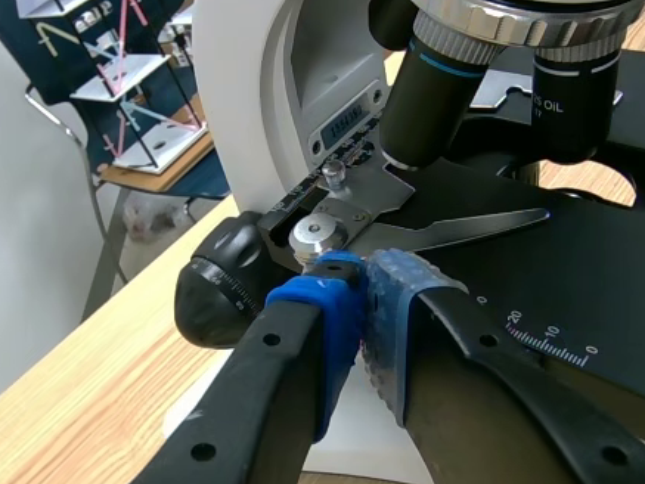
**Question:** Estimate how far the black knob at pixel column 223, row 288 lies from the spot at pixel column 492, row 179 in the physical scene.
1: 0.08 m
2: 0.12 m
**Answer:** 2

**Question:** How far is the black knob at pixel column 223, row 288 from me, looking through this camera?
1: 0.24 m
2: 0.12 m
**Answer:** 1

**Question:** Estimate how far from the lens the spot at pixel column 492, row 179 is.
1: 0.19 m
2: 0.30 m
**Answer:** 1

